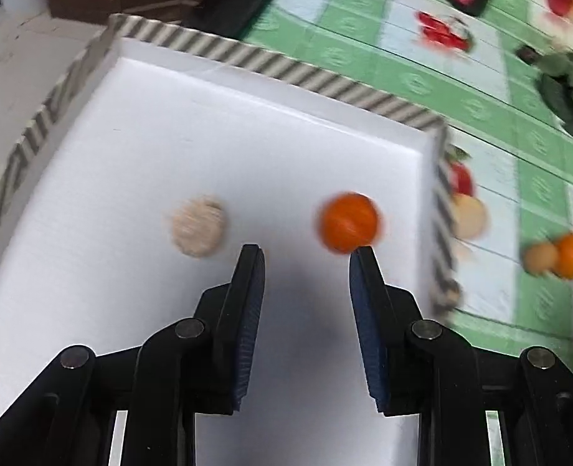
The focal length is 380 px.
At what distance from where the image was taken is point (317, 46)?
28.6cm

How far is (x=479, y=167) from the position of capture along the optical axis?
0.851 feet

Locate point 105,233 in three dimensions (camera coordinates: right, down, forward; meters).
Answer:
(-0.094, 0.003, 0.185)

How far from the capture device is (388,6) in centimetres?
33.2

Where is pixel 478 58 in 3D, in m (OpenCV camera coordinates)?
(0.193, -0.169, 0.320)

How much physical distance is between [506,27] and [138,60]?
420 millimetres

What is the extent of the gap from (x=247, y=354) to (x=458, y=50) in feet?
1.171

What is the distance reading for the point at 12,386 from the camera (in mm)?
144

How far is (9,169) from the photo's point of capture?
14.9 cm

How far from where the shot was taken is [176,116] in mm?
219

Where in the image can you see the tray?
(273, 67)

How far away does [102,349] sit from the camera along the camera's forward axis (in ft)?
0.540

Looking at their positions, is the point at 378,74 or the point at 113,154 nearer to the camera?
the point at 113,154

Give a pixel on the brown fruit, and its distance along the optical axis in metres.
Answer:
[198, 226], 0.181 metres

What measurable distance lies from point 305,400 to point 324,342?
0.031 m

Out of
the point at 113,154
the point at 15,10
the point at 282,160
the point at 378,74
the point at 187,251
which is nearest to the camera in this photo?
the point at 187,251

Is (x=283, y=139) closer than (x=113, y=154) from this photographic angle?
No

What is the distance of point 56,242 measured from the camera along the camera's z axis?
0.176 metres

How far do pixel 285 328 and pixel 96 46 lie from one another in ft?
0.618

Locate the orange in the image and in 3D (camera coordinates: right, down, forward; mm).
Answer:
(349,223), at (31, -5, 189)
